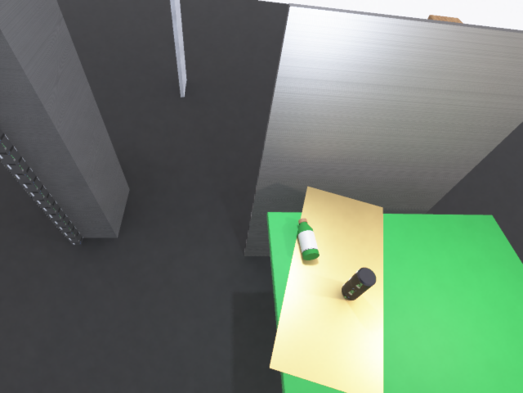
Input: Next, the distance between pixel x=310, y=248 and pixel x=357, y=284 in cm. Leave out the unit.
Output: 17.5
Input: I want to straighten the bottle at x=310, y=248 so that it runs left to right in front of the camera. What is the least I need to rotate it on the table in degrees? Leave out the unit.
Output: 83
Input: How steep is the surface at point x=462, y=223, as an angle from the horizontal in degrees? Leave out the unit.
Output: 0
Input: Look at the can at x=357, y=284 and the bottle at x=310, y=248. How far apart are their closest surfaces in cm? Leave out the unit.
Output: 11.0
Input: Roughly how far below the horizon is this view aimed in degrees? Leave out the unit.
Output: 53
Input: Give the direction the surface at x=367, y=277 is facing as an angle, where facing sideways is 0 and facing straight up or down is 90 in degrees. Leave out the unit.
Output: 90
